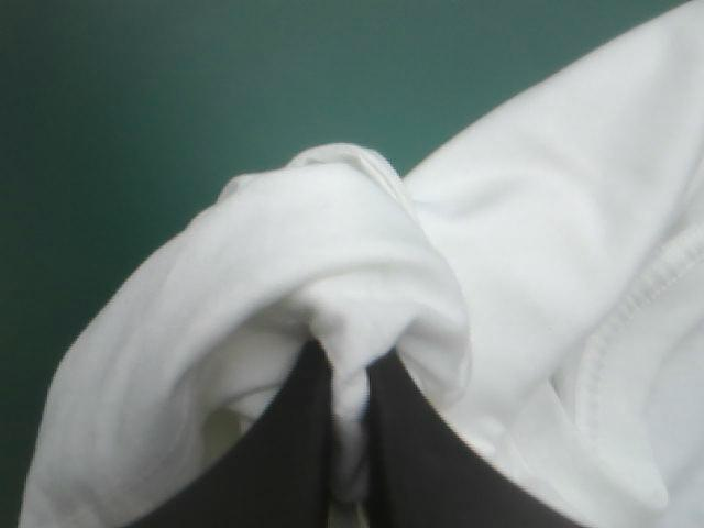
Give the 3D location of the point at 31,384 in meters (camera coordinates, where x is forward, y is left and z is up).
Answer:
(0.171, 0.099, -0.046)

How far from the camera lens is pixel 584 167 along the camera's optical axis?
0.193 m

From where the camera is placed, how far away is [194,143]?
0.619 feet

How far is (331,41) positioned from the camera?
199 millimetres

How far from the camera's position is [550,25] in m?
0.207

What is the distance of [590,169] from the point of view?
0.193 m

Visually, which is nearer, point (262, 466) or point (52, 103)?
point (262, 466)

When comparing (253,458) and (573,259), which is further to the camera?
(573,259)

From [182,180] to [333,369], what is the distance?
0.109m

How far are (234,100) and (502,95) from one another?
0.097m

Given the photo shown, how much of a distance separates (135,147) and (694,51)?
7.99 inches

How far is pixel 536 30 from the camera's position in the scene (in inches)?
8.11

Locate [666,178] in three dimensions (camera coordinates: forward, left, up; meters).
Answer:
(0.193, -0.112, 0.020)

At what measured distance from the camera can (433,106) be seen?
0.198m

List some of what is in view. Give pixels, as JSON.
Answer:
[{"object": "T-shirt", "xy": [329, 265]}]

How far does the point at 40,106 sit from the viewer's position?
0.187 metres

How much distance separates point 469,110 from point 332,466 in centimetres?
13.9
